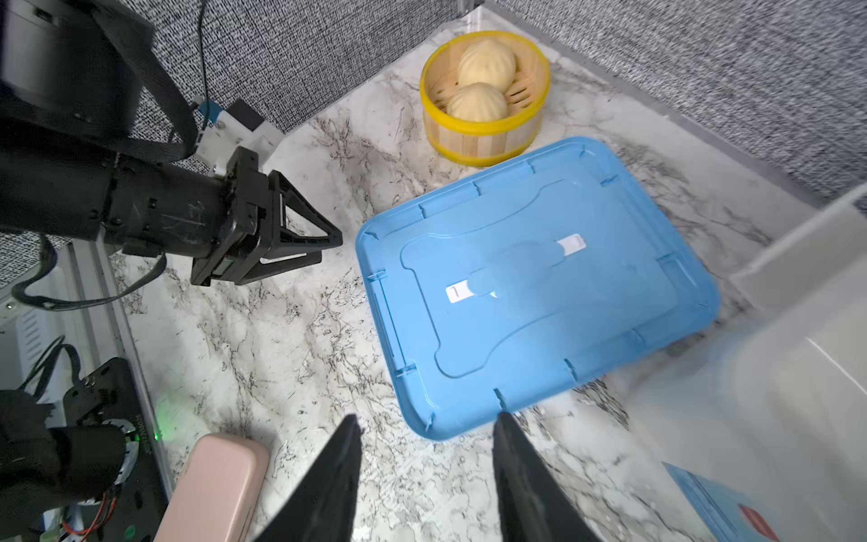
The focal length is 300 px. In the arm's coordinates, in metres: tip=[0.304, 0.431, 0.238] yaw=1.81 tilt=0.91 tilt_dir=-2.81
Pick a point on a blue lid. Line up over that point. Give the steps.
Blue lid: pixel (540, 290)
Going straight down, the gripper lands at: (444, 419)
Error right in the picture: about 0.109 m
Error up in the picture: about 0.117 m
Picture right, in the arm's axes = (cos(yaw), sin(yaw)) = (cos(1.81), sin(1.81)) = (-0.237, 0.972)
Picture up, in the arm's axes = (-sin(yaw), cos(yaw)) = (-0.972, -0.237)
Move = error right * picture right + error up * picture up = 0.109 * (-0.237, 0.972) + 0.117 * (-0.972, -0.237) = (-0.140, 0.078) m
Target = tip + move = (0.304, 0.431) + (-0.140, 0.078) = (0.164, 0.509) m
Length of the move = sqrt((-0.140)^2 + 0.078^2) = 0.160 m
Lined up to begin with (within 0.02 m)? 0.160 >= 0.02, so no
